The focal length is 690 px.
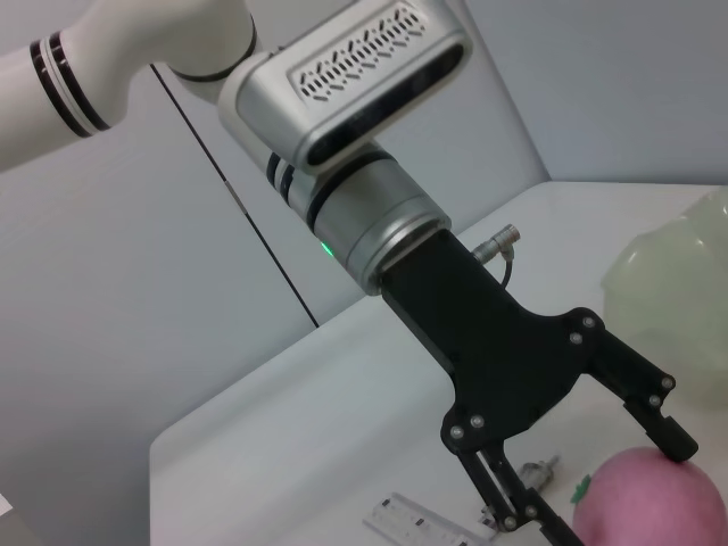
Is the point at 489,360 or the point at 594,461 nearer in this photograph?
the point at 489,360

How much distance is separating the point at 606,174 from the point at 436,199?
0.678 feet

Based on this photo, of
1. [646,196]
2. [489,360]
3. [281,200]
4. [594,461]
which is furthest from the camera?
[281,200]

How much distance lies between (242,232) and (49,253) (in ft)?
0.675

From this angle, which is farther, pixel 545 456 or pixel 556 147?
pixel 556 147

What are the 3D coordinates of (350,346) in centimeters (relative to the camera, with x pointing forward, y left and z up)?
(74.1, 2.2, -7.7)

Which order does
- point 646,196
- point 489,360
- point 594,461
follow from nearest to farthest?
point 489,360 < point 594,461 < point 646,196

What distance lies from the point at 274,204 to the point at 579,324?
583 mm

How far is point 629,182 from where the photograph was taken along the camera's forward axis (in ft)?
2.507

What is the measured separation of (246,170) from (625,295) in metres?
0.485

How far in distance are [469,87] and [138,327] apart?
491 mm

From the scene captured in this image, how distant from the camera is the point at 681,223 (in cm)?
48.9

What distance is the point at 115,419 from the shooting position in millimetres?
787

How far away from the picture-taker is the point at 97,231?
29.49 inches

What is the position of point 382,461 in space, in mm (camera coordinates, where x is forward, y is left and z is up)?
(511, -8, -138)

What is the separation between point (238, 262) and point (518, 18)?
42.0 cm

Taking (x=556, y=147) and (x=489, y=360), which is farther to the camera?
(x=556, y=147)

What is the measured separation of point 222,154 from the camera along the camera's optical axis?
787 mm

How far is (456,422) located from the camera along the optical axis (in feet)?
0.900

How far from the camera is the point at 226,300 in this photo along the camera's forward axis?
816 millimetres

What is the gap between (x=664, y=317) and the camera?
1.475 ft

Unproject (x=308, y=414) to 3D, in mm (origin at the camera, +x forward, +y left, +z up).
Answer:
(644, 59, -130)

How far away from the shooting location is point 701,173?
666mm
